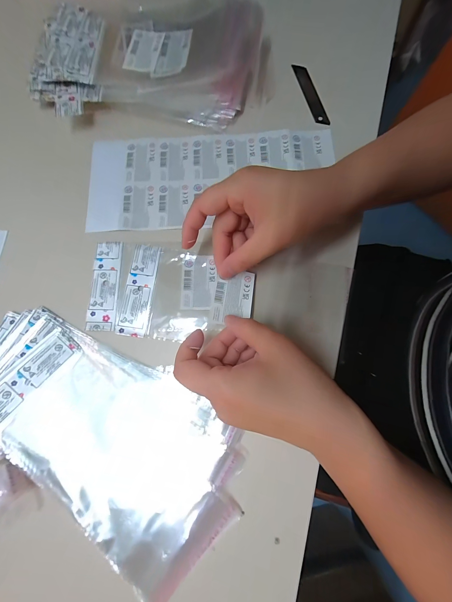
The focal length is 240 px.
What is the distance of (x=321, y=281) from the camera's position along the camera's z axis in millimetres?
254

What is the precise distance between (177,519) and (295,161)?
0.384m

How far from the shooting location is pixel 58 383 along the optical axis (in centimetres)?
23.1

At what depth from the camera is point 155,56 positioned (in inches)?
11.55

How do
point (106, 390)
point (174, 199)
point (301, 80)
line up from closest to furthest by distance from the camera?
point (106, 390) < point (174, 199) < point (301, 80)

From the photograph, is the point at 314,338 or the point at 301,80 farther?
the point at 301,80

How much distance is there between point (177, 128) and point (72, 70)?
0.137 metres

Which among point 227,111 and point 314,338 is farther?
point 227,111

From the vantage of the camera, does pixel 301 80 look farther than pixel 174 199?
Yes

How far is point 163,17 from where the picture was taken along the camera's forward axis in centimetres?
31.4

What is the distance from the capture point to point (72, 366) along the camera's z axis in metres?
0.237

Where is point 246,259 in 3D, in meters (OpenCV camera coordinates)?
(0.018, -0.037, 0.217)

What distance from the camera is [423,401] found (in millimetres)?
293

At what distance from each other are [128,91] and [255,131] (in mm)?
164

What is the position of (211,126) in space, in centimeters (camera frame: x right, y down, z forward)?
(-1.7, -21.3, 29.4)

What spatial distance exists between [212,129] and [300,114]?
0.112 meters

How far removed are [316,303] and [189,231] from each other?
145mm

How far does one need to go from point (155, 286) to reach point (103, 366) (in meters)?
0.094

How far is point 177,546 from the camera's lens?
0.668 feet

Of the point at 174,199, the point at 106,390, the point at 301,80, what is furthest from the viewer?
the point at 301,80

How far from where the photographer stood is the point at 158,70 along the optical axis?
290 mm

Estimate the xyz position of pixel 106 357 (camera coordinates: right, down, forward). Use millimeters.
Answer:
(-119, 56, 241)

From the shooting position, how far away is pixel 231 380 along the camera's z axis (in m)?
0.163
